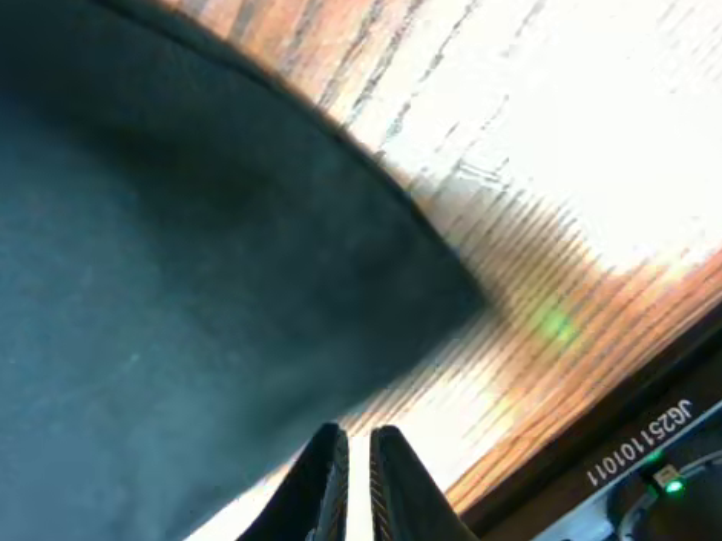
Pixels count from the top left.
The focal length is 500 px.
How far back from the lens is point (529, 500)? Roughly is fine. 19 centimetres.
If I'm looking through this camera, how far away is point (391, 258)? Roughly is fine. 14 centimetres.
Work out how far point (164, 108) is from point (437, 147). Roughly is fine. 6 centimetres.
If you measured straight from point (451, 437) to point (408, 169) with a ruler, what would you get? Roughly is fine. 11 centimetres.
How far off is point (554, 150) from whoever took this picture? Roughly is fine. 13 centimetres.
